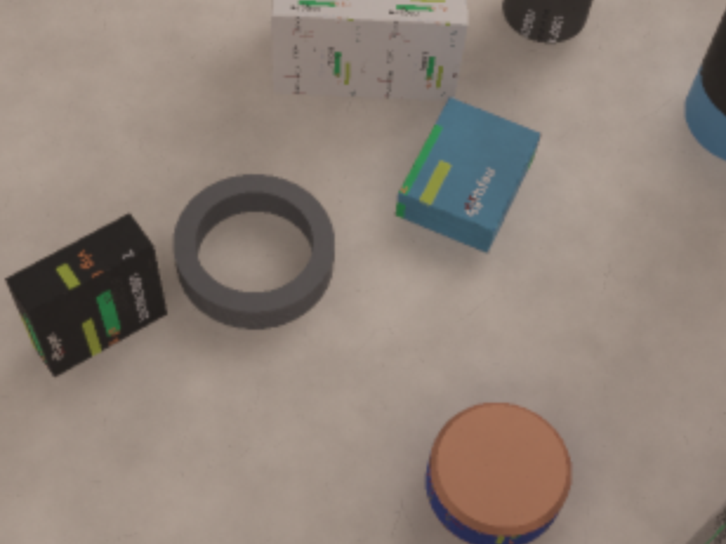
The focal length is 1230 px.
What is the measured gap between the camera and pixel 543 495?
0.708 meters

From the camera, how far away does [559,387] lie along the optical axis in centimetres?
78.3

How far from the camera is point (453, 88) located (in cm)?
88.2

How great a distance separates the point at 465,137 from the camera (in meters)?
0.844

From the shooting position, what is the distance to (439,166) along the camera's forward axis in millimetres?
831

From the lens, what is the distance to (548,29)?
0.907 meters

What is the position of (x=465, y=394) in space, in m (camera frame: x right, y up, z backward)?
(0.065, -0.078, -0.778)

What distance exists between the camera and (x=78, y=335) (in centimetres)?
74.8

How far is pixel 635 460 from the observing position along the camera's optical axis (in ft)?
2.494

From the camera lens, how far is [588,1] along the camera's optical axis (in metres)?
0.896
